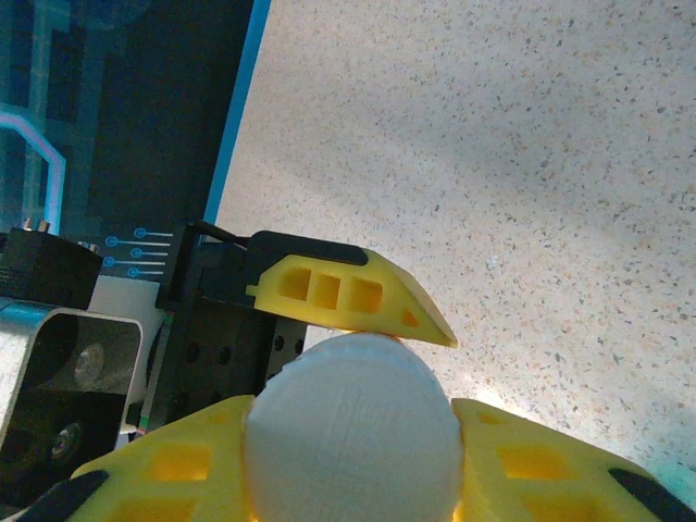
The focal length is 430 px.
* **the ribbed cap at (355, 423) depth:** 0.07 m
* **closest to lens, pixel (651, 370) or pixel (101, 88):** Pixel (651, 370)
* **proximity winner pixel (183, 303) vs pixel (182, 442):** Pixel (182, 442)
* **pixel (125, 274) camera distance:** 0.70 m
* **spatial distance pixel (550, 136) to the ribbed cap at (355, 423):** 0.25 m
